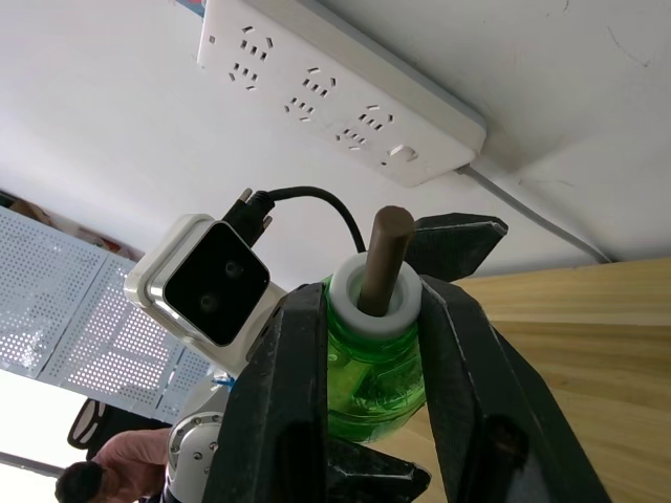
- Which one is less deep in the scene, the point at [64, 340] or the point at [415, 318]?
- the point at [415, 318]
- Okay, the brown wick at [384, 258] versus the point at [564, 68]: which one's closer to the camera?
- the brown wick at [384, 258]
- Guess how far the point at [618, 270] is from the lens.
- approx. 321 mm
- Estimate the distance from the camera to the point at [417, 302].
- approx. 90 mm
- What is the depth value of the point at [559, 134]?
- approx. 254 mm
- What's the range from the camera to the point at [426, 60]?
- approx. 242 mm
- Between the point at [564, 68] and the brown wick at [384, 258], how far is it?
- approx. 200 mm
